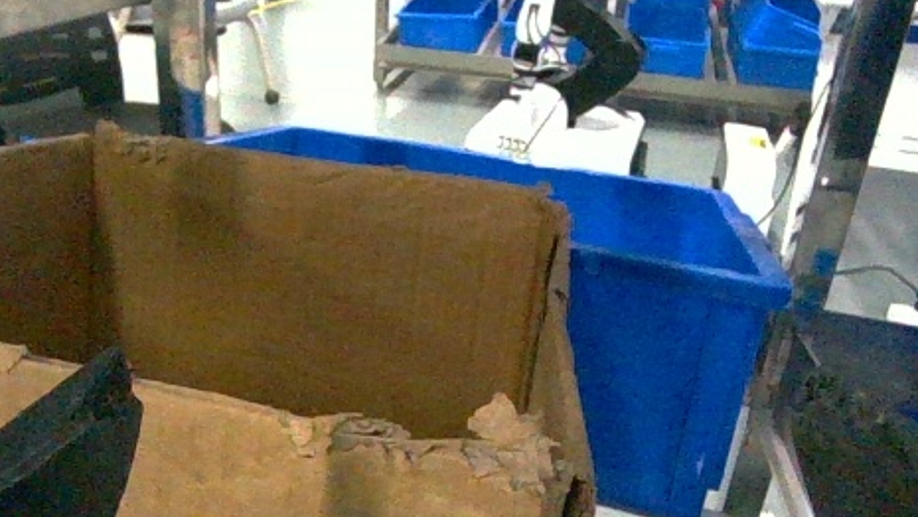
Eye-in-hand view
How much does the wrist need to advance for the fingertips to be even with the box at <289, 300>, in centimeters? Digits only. 33.9
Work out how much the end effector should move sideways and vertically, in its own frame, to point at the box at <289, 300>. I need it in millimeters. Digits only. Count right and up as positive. [-82, -249]
